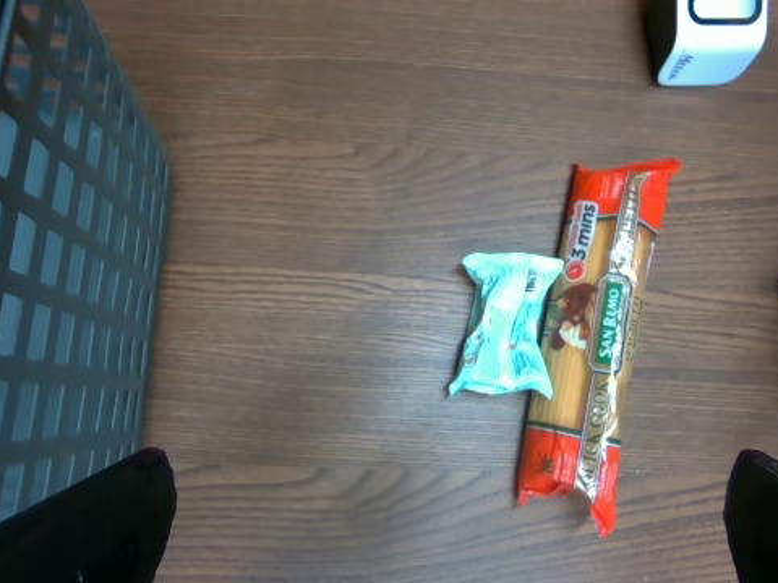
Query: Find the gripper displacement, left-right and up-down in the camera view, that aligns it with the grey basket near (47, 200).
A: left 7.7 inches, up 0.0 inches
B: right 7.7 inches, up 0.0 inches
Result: A
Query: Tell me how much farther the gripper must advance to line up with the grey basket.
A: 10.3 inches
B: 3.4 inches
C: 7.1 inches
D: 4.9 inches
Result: C
